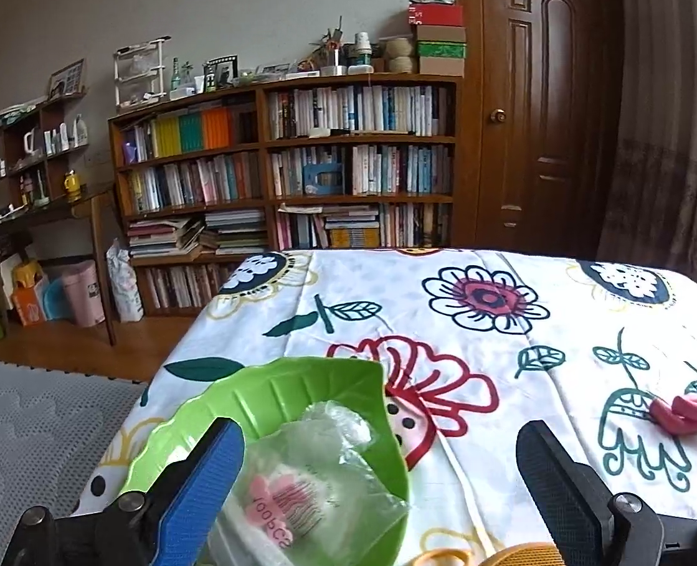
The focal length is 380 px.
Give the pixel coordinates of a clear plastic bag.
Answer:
(303, 511)

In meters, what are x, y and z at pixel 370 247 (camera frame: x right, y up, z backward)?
(0.096, 0.159, -1.704)

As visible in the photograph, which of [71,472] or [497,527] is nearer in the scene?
[497,527]

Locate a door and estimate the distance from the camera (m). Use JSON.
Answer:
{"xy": [539, 100], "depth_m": 1.501}

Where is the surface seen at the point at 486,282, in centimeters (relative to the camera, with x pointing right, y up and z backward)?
(17.8, 0.3, -47.6)

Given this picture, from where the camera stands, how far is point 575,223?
66.85 inches

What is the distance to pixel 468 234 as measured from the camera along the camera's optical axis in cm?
176.7

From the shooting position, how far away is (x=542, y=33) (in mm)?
1350

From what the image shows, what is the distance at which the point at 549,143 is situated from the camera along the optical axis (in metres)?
1.582

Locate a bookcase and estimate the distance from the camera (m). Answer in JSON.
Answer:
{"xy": [290, 175], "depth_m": 1.618}

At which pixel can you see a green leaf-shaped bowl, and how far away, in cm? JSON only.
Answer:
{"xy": [203, 411], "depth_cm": 25.3}

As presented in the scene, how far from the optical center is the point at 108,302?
1.668m

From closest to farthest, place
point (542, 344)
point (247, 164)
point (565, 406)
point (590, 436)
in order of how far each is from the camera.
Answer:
point (590, 436) < point (565, 406) < point (542, 344) < point (247, 164)

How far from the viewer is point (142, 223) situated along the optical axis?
1702mm

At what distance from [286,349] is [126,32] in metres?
2.123

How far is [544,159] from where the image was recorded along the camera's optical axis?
1.617 meters

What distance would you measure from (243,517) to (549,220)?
1.921 m

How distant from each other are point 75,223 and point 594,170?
2.977m

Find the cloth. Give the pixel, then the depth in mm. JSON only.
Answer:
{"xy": [502, 380], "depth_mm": 311}

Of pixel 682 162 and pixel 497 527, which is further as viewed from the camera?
pixel 682 162

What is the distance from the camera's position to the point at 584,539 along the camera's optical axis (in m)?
0.056

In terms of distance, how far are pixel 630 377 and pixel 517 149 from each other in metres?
1.592
